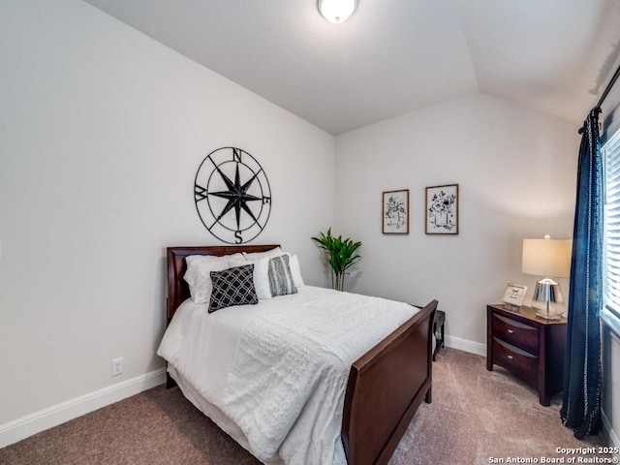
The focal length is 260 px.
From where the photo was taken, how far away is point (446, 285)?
10.2ft

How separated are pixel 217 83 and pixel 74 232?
73.6 inches

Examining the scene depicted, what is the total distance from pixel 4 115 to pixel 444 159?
3787 millimetres

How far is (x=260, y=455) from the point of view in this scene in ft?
4.03

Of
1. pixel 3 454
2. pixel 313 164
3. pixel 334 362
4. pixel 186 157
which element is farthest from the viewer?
pixel 313 164

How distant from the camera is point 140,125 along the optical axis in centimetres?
215

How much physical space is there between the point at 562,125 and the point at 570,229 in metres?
0.98

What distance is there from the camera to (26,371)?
1.67m

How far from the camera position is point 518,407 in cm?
197

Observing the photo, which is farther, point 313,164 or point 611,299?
point 313,164

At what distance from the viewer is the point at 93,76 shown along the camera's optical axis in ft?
6.30

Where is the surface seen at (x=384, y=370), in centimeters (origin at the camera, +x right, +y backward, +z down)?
(38, -134, 70)

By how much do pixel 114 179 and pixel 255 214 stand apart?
1359 mm

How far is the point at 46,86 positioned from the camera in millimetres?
1735

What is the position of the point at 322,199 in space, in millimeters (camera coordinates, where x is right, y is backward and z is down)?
(183, -3973, -505)

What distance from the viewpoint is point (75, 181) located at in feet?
6.02

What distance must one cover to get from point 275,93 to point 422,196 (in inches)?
85.1

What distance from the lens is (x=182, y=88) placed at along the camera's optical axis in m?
2.41

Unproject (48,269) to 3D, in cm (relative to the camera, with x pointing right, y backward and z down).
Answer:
(-172, -174, 25)

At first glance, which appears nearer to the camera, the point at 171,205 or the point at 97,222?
the point at 97,222

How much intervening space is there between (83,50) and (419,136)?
3.33m

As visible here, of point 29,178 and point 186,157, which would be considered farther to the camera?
point 186,157

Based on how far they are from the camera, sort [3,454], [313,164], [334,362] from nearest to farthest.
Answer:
[334,362] < [3,454] < [313,164]
